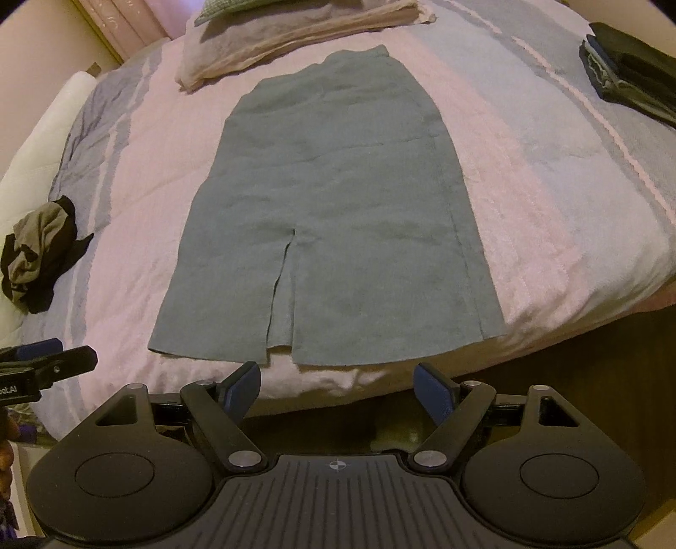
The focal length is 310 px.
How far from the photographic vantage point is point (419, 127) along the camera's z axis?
0.43 m

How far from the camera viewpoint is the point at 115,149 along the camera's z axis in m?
0.66

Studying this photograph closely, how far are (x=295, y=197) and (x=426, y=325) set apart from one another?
250 millimetres

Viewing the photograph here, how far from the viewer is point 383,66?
0.51 meters

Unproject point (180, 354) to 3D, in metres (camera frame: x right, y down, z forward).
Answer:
(-0.225, 0.084, 0.392)

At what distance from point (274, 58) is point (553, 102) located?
65.9 cm

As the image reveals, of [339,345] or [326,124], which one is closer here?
[339,345]

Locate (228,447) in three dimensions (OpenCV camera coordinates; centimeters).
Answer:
(-2.5, 3.4, 6.1)

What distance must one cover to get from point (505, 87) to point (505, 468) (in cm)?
63.6

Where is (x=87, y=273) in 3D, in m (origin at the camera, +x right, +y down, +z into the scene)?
(-0.550, -0.045, 0.514)

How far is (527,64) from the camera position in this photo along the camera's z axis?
0.45m

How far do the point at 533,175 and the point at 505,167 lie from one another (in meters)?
0.04

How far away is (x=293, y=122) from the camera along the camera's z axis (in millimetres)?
499

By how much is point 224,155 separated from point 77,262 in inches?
17.36

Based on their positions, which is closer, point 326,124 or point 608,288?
point 608,288

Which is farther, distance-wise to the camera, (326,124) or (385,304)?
(326,124)

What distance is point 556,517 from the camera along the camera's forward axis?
1.38 inches

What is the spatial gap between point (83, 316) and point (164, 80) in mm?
816

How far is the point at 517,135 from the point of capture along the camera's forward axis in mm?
396

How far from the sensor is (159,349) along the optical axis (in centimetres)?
39.9

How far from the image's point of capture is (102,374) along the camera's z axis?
1.369ft
